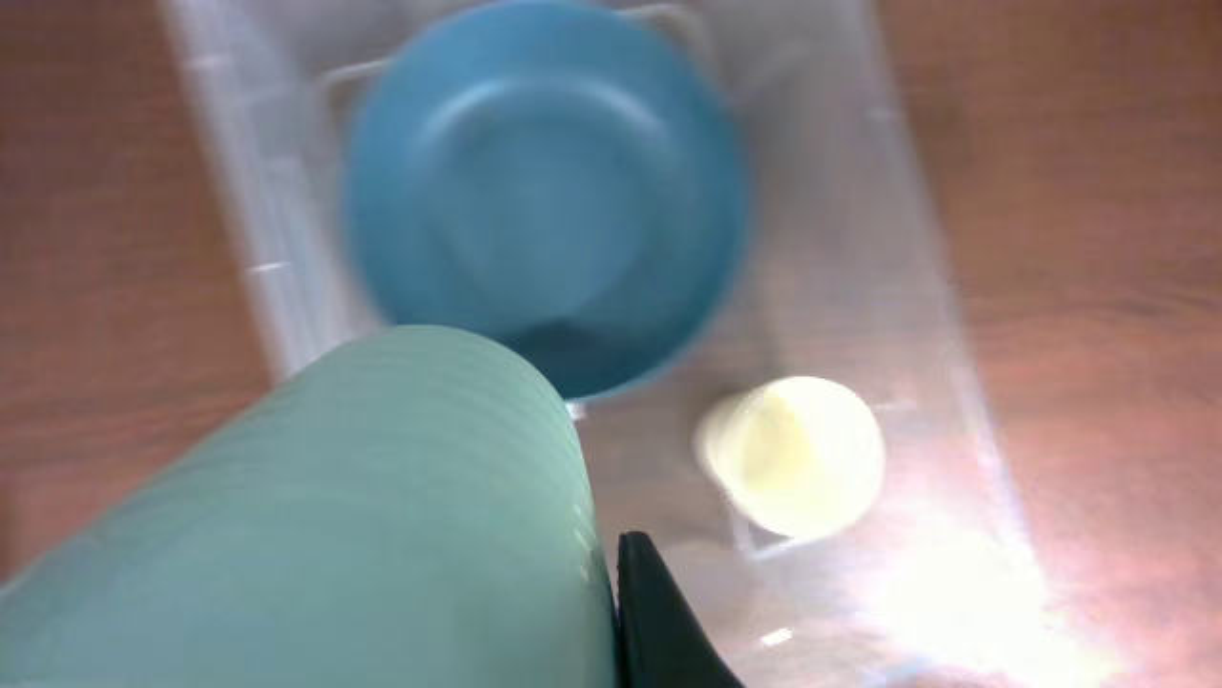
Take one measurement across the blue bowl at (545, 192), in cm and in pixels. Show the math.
Real size ≈ 20.8 cm
Edges: (361, 104), (736, 271)
Size in the image = √((736 − 361)² + (271 − 104)²) = 411 px
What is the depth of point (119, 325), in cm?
34.4
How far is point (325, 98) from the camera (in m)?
0.372
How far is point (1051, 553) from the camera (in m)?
0.427
